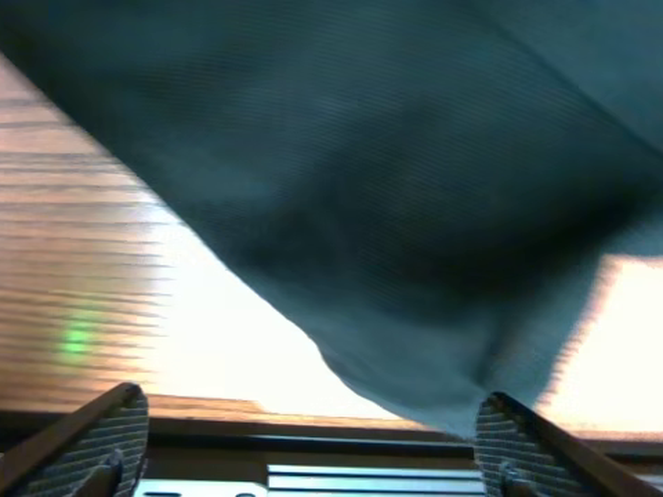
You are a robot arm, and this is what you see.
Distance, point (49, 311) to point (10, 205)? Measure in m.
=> 0.046
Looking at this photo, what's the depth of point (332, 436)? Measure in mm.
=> 221
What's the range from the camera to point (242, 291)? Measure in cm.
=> 14.8
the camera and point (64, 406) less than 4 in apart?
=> No
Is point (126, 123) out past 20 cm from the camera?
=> No
